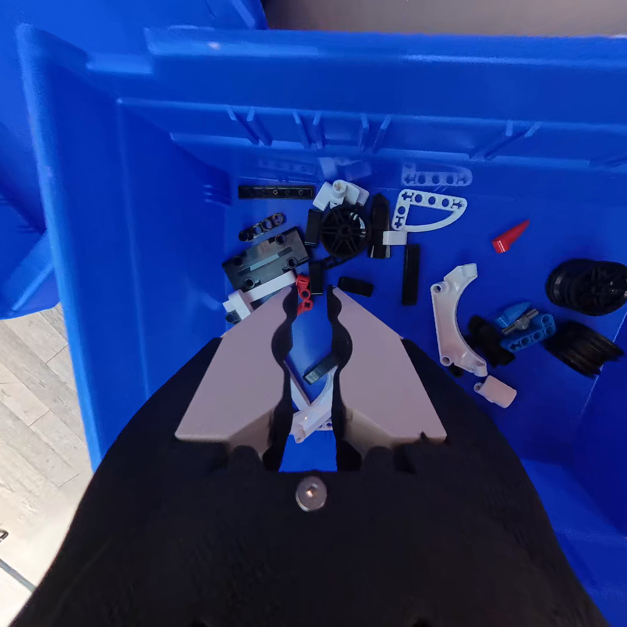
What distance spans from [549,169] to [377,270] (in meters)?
0.091

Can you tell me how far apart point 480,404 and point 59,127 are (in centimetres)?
25.9

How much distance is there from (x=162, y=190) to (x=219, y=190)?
47 mm

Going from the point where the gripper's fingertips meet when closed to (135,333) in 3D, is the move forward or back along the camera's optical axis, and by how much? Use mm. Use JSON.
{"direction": "back", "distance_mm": 37}

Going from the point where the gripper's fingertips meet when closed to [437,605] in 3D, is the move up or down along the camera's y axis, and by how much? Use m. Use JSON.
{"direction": "down", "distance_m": 0.057}

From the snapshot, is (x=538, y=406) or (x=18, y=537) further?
(x=18, y=537)

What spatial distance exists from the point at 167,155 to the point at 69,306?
0.247 ft

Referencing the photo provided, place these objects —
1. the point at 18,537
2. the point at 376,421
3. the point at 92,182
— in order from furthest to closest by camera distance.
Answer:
the point at 18,537, the point at 92,182, the point at 376,421

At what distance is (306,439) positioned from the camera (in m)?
0.205

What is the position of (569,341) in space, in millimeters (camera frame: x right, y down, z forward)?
(151, 16, 156)

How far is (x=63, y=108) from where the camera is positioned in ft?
0.252

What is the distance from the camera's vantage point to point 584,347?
0.495 ft

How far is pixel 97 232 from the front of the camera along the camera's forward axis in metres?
0.093

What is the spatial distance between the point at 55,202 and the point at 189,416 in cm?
7.7

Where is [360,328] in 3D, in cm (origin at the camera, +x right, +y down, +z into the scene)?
(1.8, 0.6, 10.0)

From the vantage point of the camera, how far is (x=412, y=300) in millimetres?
171

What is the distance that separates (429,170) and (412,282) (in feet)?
0.210

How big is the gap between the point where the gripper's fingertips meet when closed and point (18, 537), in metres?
2.309

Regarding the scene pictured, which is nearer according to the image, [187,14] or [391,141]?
[391,141]

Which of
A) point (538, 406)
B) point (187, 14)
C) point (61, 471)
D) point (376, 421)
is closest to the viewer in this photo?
point (376, 421)

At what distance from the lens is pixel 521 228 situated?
155 millimetres

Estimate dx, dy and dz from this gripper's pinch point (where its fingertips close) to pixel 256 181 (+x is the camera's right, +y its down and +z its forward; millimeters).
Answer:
(-36, -68, 12)

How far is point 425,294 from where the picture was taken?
0.176 m

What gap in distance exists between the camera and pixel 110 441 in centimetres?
11.0

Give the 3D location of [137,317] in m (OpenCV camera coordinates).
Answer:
(-0.077, 0.002, 0.115)

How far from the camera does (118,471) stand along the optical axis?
5.7 centimetres

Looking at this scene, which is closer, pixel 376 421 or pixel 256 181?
pixel 376 421
